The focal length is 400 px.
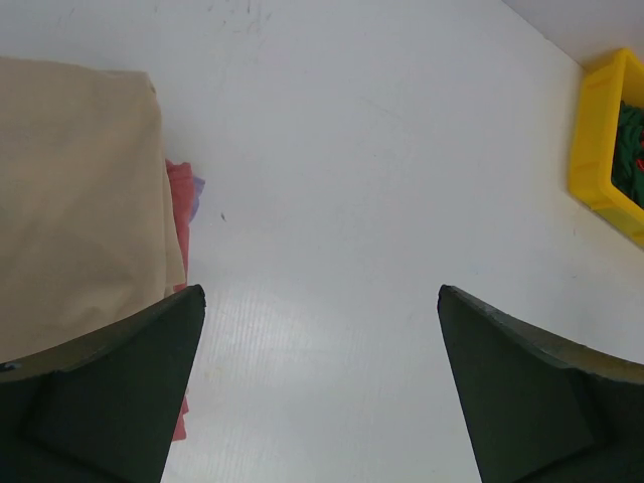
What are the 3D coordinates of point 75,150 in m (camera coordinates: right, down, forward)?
(-0.151, -0.063, 0.246)

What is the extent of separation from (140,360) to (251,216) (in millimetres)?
264

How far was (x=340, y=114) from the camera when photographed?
1.342 feet

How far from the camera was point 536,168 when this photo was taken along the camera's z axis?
21.99 inches

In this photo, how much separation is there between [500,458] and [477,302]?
4.3cm

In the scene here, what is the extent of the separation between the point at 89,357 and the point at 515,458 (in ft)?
0.318

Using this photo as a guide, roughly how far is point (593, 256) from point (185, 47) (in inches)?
25.18

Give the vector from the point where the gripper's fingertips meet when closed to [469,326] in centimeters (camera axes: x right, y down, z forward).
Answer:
(4.7, 0.6, -3.2)

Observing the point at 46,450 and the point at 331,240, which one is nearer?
the point at 46,450

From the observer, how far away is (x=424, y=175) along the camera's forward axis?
45.6cm

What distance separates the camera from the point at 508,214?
521 mm

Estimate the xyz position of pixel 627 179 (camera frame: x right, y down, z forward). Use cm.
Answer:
(49.9, -11.5, 61.8)

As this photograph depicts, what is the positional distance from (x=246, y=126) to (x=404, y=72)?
212 millimetres

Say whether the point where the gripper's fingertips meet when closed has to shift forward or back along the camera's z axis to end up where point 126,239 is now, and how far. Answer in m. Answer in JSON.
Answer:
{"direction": "forward", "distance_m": 0.097}

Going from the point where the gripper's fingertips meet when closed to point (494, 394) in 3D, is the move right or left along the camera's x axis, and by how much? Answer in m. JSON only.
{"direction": "right", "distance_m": 0.047}

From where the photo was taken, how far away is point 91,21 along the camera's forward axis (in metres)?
0.308

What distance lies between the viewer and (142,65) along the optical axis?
32.3 centimetres

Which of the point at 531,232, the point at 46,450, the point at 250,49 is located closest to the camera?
the point at 46,450

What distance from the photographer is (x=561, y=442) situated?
72mm

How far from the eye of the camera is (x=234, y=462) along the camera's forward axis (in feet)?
1.097

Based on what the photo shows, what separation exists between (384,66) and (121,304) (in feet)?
1.209

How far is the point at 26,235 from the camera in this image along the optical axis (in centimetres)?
23.8

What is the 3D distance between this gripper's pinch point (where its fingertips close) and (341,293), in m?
0.247

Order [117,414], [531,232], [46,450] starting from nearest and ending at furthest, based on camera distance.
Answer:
[46,450]
[117,414]
[531,232]

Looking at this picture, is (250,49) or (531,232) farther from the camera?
(531,232)

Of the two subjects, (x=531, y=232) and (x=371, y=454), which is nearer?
(x=371, y=454)

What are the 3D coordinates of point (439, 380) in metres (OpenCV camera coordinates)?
(0.139, 0.147, 0.445)
